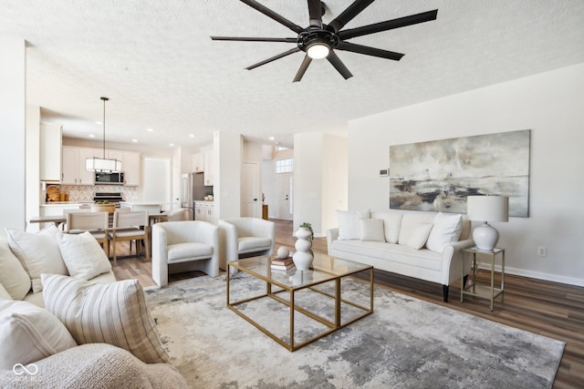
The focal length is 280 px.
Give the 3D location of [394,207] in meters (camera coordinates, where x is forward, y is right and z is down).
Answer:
(5.06, 1.89, 0.23)

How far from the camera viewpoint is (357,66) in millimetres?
3328

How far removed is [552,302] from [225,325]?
11.0 feet

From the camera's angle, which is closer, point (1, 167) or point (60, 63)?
point (1, 167)

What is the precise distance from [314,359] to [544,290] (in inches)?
123

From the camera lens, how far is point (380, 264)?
3.45 m

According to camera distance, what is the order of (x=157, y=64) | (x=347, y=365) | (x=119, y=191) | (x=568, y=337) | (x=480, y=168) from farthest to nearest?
(x=119, y=191)
(x=480, y=168)
(x=157, y=64)
(x=568, y=337)
(x=347, y=365)

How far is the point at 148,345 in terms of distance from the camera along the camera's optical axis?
1032 millimetres

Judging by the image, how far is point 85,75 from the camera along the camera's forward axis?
3.58 meters

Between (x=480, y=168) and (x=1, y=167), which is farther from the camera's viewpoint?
(x=480, y=168)

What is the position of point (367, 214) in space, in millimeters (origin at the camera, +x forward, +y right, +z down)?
(4105, 1123, 299)

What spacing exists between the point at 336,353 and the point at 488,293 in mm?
2087

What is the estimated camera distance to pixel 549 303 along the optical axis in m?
2.88

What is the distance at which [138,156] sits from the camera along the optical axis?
8430mm

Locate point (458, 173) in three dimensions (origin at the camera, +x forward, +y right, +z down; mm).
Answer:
(4254, 2574, -324)

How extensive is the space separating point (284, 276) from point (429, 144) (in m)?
3.56

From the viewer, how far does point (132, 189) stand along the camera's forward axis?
8.62 m

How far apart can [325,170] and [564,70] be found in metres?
4.51

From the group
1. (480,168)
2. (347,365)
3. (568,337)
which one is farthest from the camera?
(480,168)

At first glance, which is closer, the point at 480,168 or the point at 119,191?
the point at 480,168

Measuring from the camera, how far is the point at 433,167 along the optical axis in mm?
4543

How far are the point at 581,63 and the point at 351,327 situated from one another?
4.12 m

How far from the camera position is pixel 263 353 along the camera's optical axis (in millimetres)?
1998
